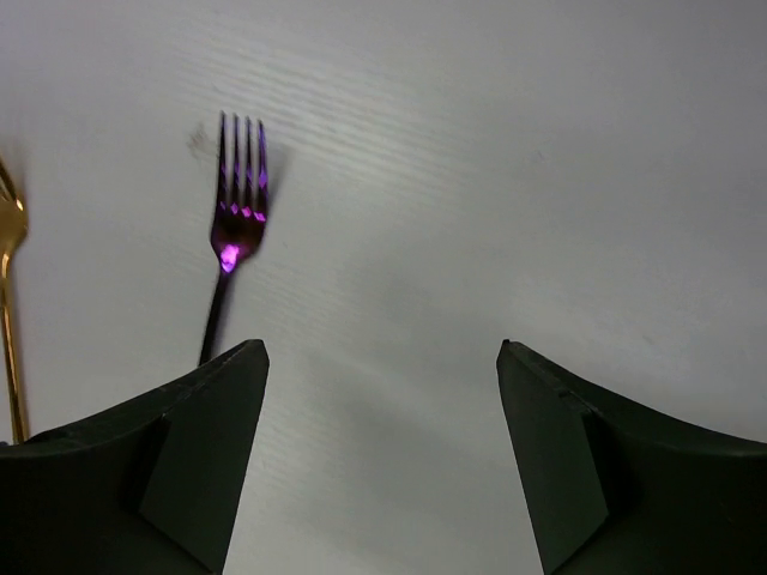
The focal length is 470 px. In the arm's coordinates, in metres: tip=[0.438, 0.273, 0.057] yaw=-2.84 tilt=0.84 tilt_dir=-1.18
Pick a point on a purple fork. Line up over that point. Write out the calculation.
Purple fork: at (241, 212)
Spot straight below the gripper: (393, 332)
Offset right in the image ≈ -0.064 m
Offset up in the image ≈ 0.050 m
Image right, in the arm's axes = (cos(yaw), sin(yaw)) = (cos(-2.84), sin(-2.84)) = (-0.955, -0.297)
Image up, in the arm's axes = (-sin(yaw), cos(yaw)) = (0.297, -0.955)
Move = offset right × image right + offset up × image up = -0.064 × (-0.955, -0.297) + 0.050 × (0.297, -0.955) = (0.076, -0.029) m
Target = tip + move = (0.438, 0.273) + (0.076, -0.029) = (0.514, 0.244) m
Distance to move = √(0.076² + (-0.029)²) = 0.081 m
Lined up before the move (within 0.02 m)? 0.081 ≥ 0.02, so no
